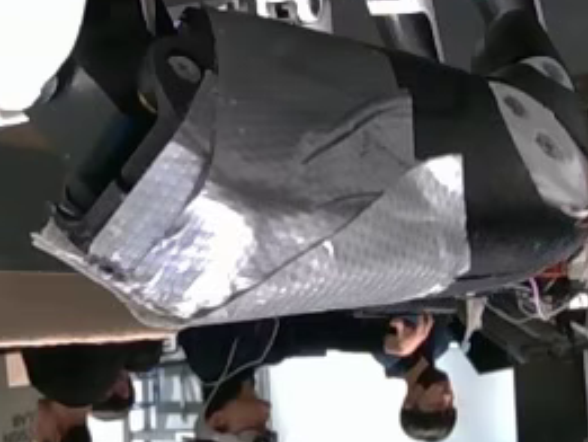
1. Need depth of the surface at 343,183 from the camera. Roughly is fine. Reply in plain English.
Its depth is about 12 cm.
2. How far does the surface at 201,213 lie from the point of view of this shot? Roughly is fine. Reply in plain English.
Approximately 12 cm.
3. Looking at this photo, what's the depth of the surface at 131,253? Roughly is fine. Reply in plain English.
Maybe 12 cm.
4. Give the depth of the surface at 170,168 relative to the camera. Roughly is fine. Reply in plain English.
About 11 cm.
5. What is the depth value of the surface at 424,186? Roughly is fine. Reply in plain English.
About 13 cm.
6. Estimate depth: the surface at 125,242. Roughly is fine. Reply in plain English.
Looks like 12 cm.
